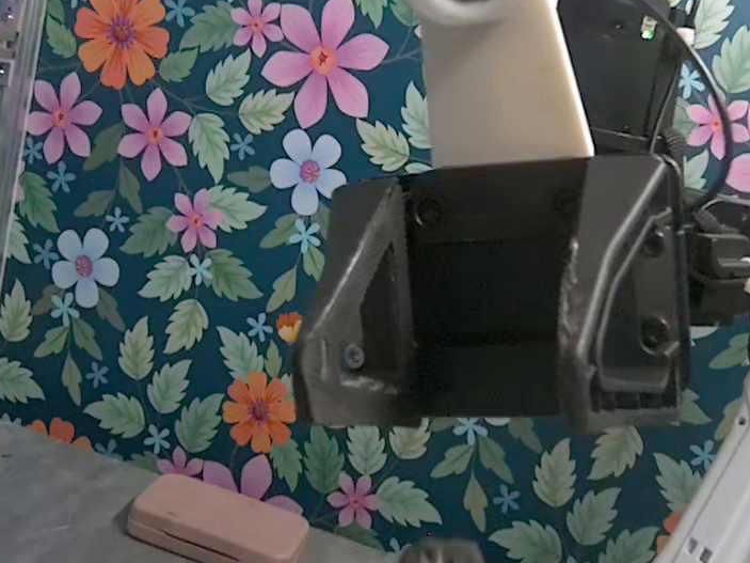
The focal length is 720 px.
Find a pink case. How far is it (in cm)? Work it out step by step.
Pixel: (223, 526)
Opposite edges: (137, 497), (300, 552)
Size in pixels = √((300 - 137)² + (552 - 497)²) = 172 px
Physical size ≈ 16.4 cm
Depth = focal length × physical size / size in pixels = 720 × 16.4 / 172 = 68.7 cm
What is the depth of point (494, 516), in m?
0.79
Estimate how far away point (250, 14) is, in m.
0.80
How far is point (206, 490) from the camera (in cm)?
71.8
